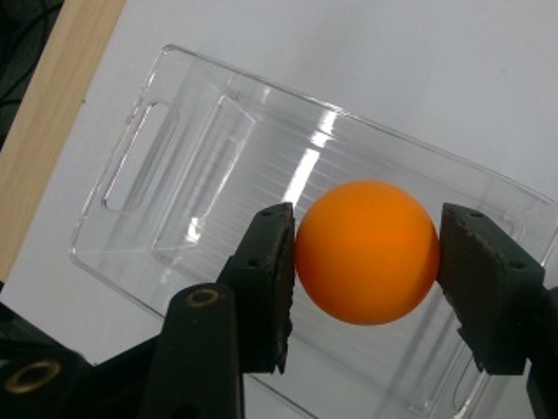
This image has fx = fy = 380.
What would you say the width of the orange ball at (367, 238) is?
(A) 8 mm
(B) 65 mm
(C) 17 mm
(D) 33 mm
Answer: D
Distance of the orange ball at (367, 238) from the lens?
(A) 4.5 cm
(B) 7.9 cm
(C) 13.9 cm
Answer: B
